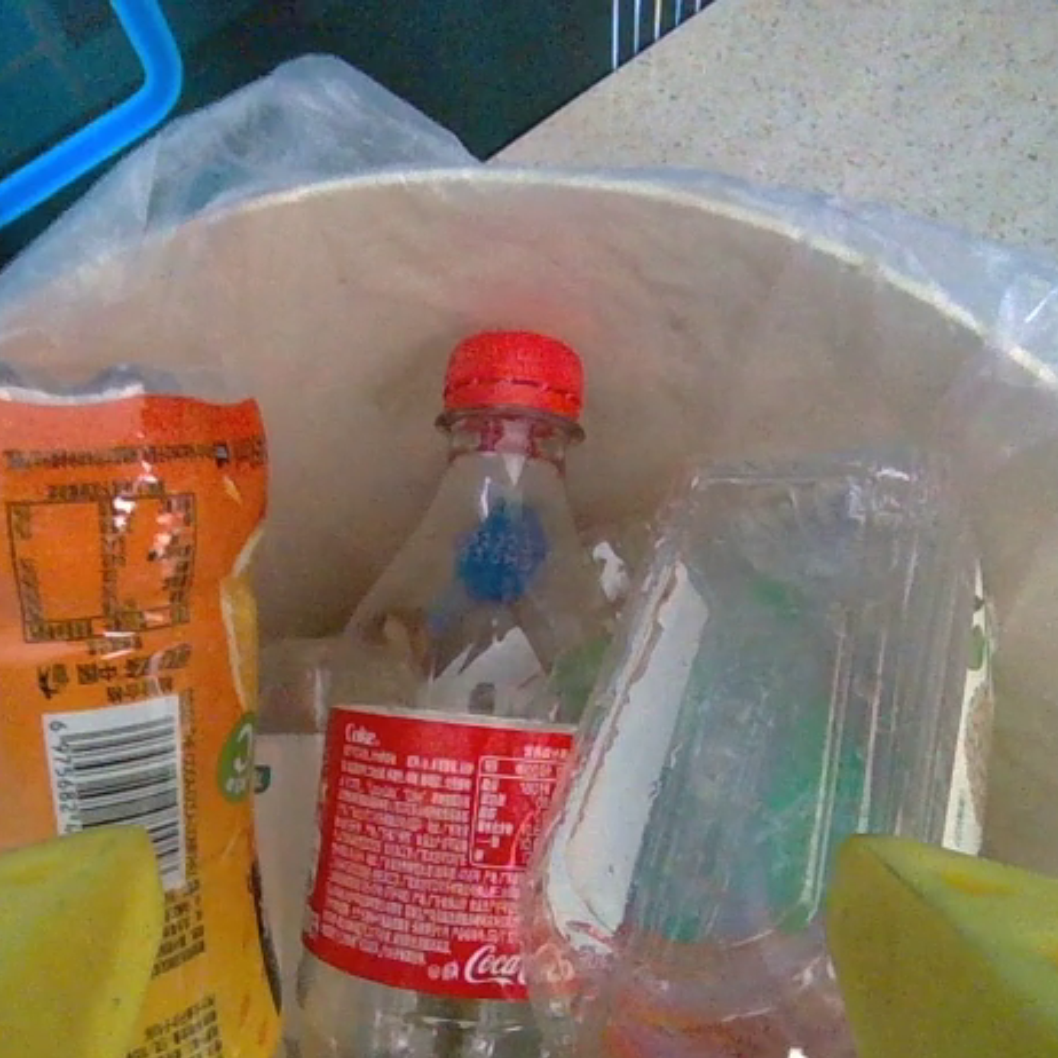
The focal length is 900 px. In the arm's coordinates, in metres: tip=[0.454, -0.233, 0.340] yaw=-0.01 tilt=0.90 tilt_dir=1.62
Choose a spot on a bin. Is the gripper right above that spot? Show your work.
Bin: at (846, 250)
Spot straight below the gripper: (522, 903)
Error right in the picture ≈ 0.057 m
Error up in the picture ≈ 0.099 m
Picture right, in the arm's axes = (cos(yaw), sin(yaw)) = (cos(-0.01), sin(-0.01)) = (1.000, -0.010)
Picture up, in the arm's axes = (-sin(yaw), cos(yaw)) = (0.010, 1.000)
Move = error right × picture right + error up × picture up = 0.057 × (1.000, -0.010) + 0.099 × (0.010, 1.000) = (0.058, 0.098) m
New position = tip + move = (0.454, -0.233) + (0.058, 0.098) = (0.512, -0.135) m
Length of the move = √(0.058² + 0.098²) = 0.114 m
Lined up (within 0.02 m)? 0.114 ≥ 0.02, so no
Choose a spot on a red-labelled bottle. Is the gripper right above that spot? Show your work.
Red-labelled bottle: at (445, 850)
Spot straight below the gripper: (522, 903)
Error right in the picture ≈ -0.013 m
Error up in the picture ≈ 0.008 m
Picture right, in the arm's axes = (cos(yaw), sin(yaw)) = (cos(-0.01), sin(-0.01)) = (1.000, -0.010)
Picture up, in the arm's axes = (-sin(yaw), cos(yaw)) = (0.010, 1.000)
Move = error right × picture right + error up × picture up = -0.013 × (1.000, -0.010) + 0.008 × (0.010, 1.000) = (-0.013, 0.008) m
New position = tip + move = (0.454, -0.233) + (-0.013, 0.008) = (0.441, -0.225) m
Length of the move = √((-0.013)² + 0.008²) = 0.015 m
Lined up (within 0.02 m)? 0.015 < 0.02, so yes
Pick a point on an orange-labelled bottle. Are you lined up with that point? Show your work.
Orange-labelled bottle: at (56, 621)
Spot straight below the gripper: (522, 903)
Error right in the picture ≈ -0.064 m
Error up in the picture ≈ 0.035 m
Picture right, in the arm's axes = (cos(yaw), sin(yaw)) = (cos(-0.01), sin(-0.01)) = (1.000, -0.010)
Picture up, in the arm's axes = (-sin(yaw), cos(yaw)) = (0.010, 1.000)
Move = error right × picture right + error up × picture up = -0.064 × (1.000, -0.010) + 0.035 × (0.010, 1.000) = (-0.064, 0.036) m
New position = tip + move = (0.454, -0.233) + (-0.064, 0.036) = (0.390, -0.197) m
Length of the move = √((-0.064)² + 0.036²) = 0.073 m
Lined up (within 0.02 m)? 0.073 ≥ 0.02, so no
